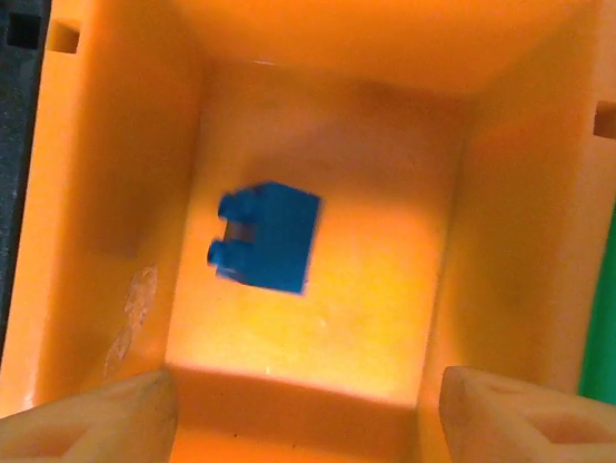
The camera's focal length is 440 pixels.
The depth of the blue lego seen at (265,235) is 132 millimetres.
In this image, the depth of the yellow-orange bin seen at (111,124) is roughly 99 millimetres.
By my estimate, the spot at (302,421) is 167 millimetres from the camera.
The spot at (224,230) is at a depth of 164 millimetres.
From where the picture was taken, the spot at (164,232) is about 142 millimetres away.
The camera sees the spot at (202,246) at a depth of 164 millimetres.
